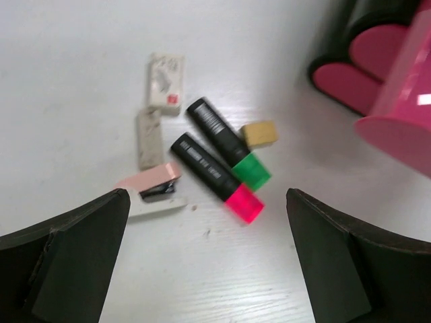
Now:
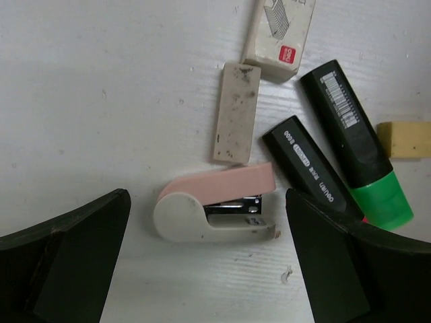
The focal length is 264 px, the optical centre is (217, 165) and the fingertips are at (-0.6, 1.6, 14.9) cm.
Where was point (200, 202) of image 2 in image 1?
[136, 190]
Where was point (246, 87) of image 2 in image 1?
[152, 122]
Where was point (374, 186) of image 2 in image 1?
[241, 163]
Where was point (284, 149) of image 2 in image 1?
[182, 152]
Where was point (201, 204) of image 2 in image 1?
[138, 191]
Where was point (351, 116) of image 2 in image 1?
[218, 126]
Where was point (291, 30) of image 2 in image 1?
[171, 86]
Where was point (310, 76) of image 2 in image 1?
[190, 109]
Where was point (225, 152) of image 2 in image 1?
[148, 160]
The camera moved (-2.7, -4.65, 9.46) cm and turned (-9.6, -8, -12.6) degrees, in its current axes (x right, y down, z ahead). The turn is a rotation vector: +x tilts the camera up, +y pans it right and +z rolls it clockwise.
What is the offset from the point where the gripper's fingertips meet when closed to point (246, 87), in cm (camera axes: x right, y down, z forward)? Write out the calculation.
In image 1: (152, 122)
Lens distortion: small
Corrected for the turn = (152, 122) rotated by (9.6, 8, 12.6) degrees = (204, 67)
Shift in x = 204 - 246 = -42 px
Pixels from centre = 204 - 217 = -13 px
Depth = (focal length * move right - pixels from centre * move ahead) / shift = (264 * (-2.7) - (-13) * 9.46) / (-42) = (-712.8 - (-122.98)) / (-42) = -589.82 / (-42) = 14.0 cm
Right of the camera = (x - centre x) * depth / focal length = (246 - 217) * 14.0 / 264 = 1.5 cm
Down from the camera = (y - centre y) * depth / focal length = (87 - 165) * 14.0 / 264 = -4.1 cm
From the fingertips = (right, down, depth) - fingertips = (1.5, -4.1, 14.0) - (-0.6, 1.6, 14.9) = (2.1, -5.7, -0.9) cm
Between the fingers? no
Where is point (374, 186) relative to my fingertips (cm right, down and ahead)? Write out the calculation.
In image 1: (241, 163)
Lens distortion: small
Corrected for the turn = (241, 163) rotated by (9.6, 8, 12.6) degrees = (284, 128)
Shift in x = 284 - 374 = -90 px
Pixels from centre = 284 - 217 = 67 px
Depth = (focal length * move right - pixels from centre * move ahead) / shift = (264 * (-2.7) - 67 * 9.46) / (-90) = (-712.8 - 633.82) / (-90) = -1346.62 / (-90) = 15.0 cm
Right of the camera = (x - centre x) * depth / focal length = (374 - 217) * 15.0 / 264 = 8.9 cm
Down from the camera = (y - centre y) * depth / focal length = (186 - 165) * 15.0 / 264 = 1.2 cm
From the fingertips = (right, down, depth) - fingertips = (8.9, 1.2, 15.0) - (-0.6, 1.6, 14.9) = (9.5, -0.4, 0.1) cm
Between the fingers? no
